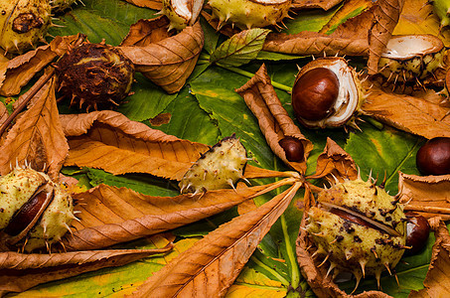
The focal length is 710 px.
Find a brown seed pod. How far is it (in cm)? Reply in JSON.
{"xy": [94, 75], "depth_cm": 42.0}
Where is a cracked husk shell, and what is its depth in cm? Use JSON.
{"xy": [357, 228], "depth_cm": 35.7}
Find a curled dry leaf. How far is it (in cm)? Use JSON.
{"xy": [148, 212], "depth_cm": 39.3}
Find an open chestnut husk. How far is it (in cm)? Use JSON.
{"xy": [327, 93], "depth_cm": 41.7}
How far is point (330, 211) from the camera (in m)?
0.371
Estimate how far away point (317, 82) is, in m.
0.419
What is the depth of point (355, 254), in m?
0.360
